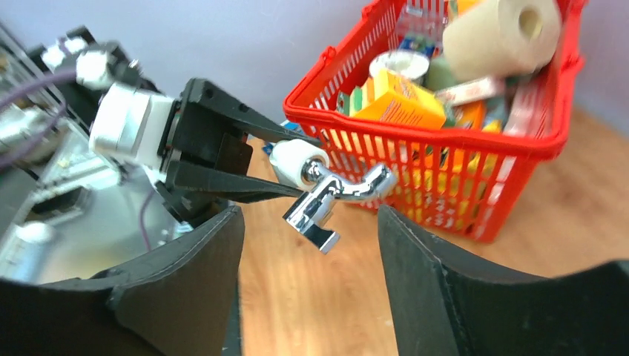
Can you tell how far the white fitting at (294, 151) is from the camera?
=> About 27.6 cm.
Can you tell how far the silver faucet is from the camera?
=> About 23.9 cm.
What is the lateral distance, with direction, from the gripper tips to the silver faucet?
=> 0.4 cm to the right.
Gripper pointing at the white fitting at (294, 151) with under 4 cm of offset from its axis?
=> Nope.
